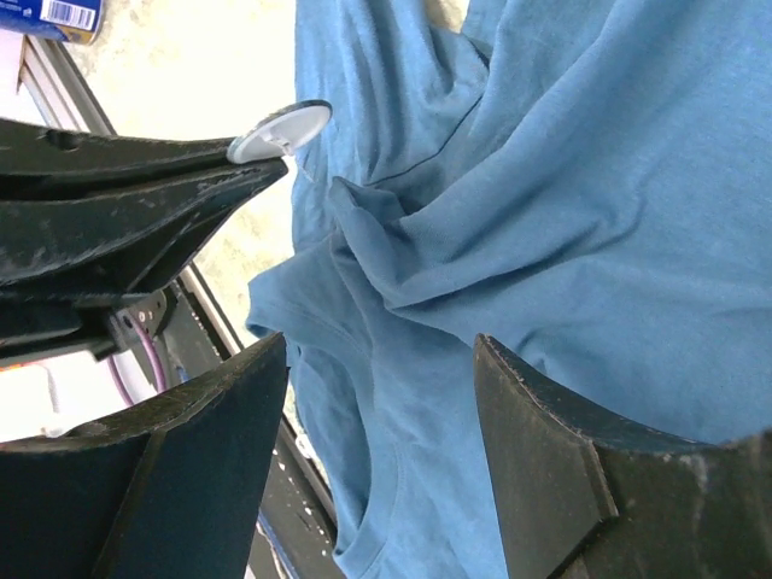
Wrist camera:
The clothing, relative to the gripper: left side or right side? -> Right
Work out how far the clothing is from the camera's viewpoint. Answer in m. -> 0.18m
